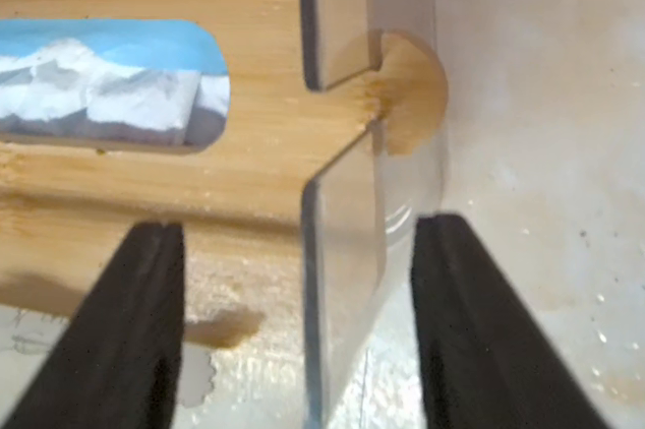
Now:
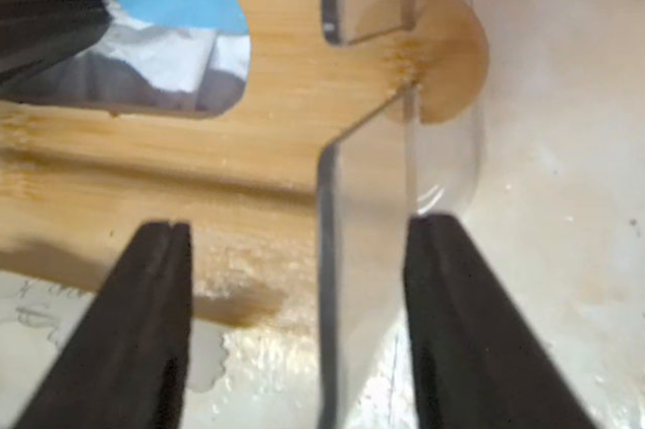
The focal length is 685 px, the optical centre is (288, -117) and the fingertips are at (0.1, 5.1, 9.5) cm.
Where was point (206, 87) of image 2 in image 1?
[192, 124]
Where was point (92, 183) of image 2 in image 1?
[80, 217]
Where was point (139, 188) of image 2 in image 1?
[128, 213]
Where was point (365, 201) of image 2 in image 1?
[340, 228]
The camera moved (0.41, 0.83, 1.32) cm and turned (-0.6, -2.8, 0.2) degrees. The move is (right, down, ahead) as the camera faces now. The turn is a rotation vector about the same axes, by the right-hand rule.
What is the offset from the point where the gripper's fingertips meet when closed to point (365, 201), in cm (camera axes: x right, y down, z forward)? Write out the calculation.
Match in image 1: (340, 228)
Lens distortion: small, but non-square pixels can throw off triangulation
Depth by eye ~ 11.8 cm
Right of the camera ~ 1.3 cm
Down from the camera ~ 5.1 cm
From the fingertips = (right, down, depth) - fingertips = (1.3, 5.1, 11.8) - (0.1, 5.1, 9.5) = (1.2, 0.0, 2.3) cm
If I closed now, would that point be between the fingertips? no
